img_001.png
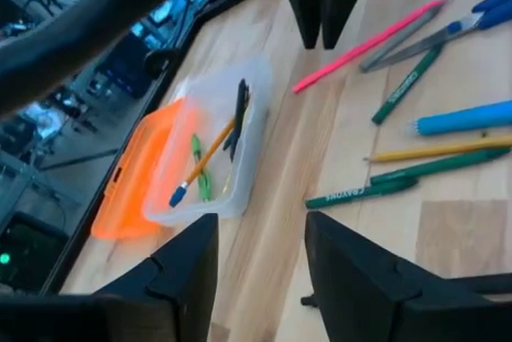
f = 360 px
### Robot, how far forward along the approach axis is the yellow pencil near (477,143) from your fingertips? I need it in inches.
4.9 in

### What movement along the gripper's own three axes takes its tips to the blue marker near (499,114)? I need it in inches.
6.3 in right, then 0.4 in up, then 5.0 in forward

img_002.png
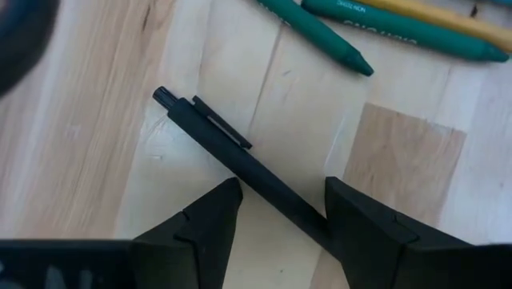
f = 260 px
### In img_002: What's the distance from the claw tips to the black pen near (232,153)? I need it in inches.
1.3 in

